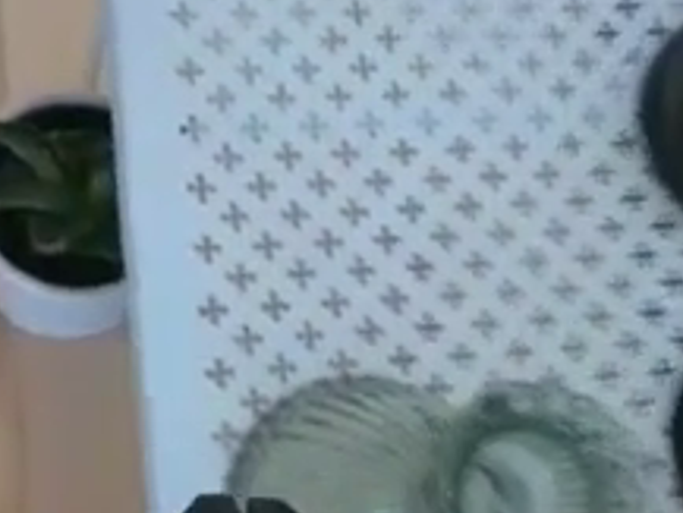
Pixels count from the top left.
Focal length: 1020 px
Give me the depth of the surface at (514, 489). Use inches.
10.5in.

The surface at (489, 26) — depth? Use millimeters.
301mm.

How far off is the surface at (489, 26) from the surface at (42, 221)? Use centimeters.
14.6cm.

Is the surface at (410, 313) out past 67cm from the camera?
No.

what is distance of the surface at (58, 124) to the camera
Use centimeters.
34.0cm.

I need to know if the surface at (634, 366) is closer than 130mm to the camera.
No.

